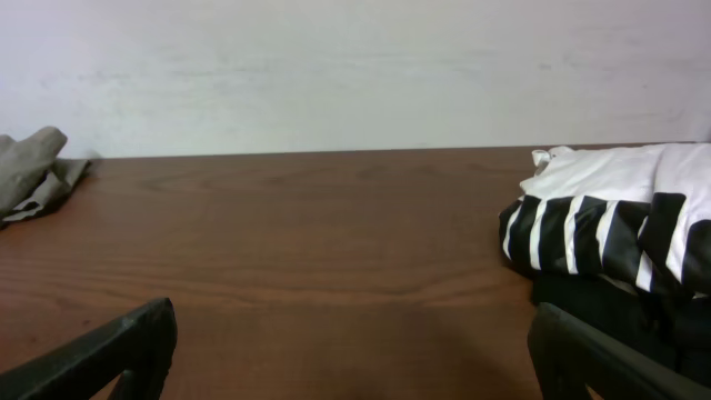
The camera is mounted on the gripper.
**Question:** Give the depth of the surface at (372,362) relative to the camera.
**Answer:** about 27.4 centimeters

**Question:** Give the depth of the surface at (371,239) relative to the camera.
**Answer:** about 40.6 centimeters

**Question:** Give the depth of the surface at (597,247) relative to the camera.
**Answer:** about 26.1 centimeters

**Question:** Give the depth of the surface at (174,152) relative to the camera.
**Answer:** about 63.2 centimeters

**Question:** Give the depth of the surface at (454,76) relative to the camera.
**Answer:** about 55.5 centimeters

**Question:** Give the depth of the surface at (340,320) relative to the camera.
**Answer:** about 31.0 centimeters

